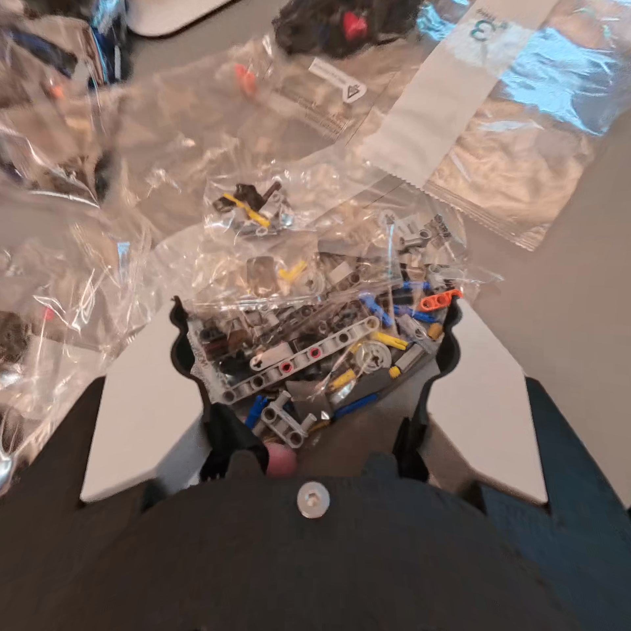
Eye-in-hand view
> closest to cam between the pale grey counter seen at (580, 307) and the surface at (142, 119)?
the pale grey counter seen at (580, 307)
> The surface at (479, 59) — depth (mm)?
roughly 159 mm
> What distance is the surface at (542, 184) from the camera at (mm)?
roughly 166 mm
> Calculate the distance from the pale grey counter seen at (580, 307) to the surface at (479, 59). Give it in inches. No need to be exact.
roughly 6 in
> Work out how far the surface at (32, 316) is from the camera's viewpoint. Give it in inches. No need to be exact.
roughly 6 in
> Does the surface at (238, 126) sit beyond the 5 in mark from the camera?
yes
